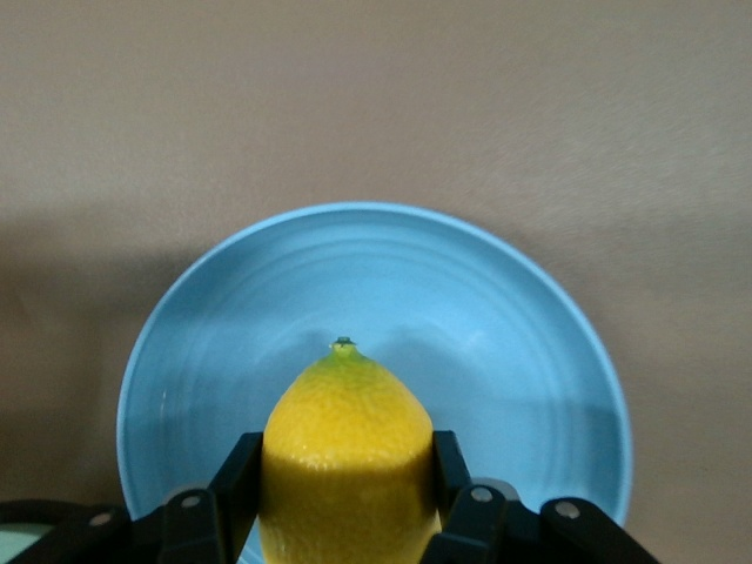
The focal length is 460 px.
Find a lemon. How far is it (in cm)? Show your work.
Pixel: (344, 441)
Opposite edges: (262, 453), (431, 453)
Apparent span = 431 - 262 = 169 px
Real span: about 5.3 cm
Distance from the camera = focal length * real span / apparent span = 460 * 5.3 / 169 = 14.4 cm
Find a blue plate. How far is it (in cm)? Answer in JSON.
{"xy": [504, 317], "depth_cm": 17.4}
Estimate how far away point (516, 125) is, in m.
0.178
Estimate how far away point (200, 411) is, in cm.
19.1
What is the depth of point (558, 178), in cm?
17.9
